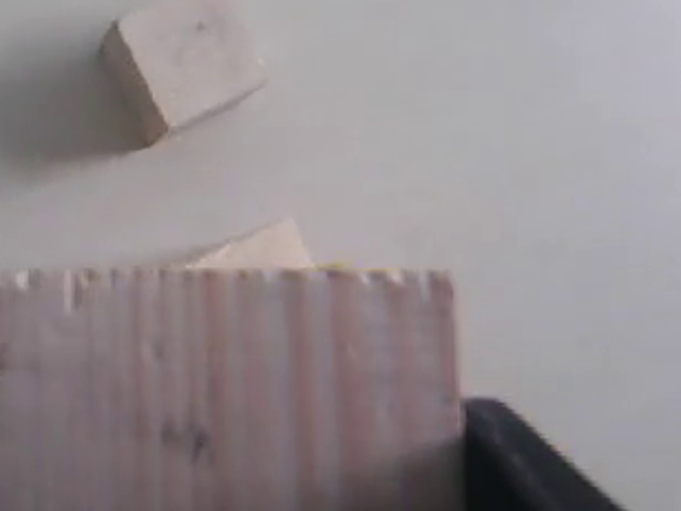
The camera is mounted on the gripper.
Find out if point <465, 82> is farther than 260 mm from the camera Yes.
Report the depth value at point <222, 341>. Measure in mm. 106
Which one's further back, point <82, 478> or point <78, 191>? point <78, 191>
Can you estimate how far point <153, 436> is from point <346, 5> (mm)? 321
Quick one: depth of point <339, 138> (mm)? 400
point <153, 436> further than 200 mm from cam No.
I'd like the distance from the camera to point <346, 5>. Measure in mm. 404
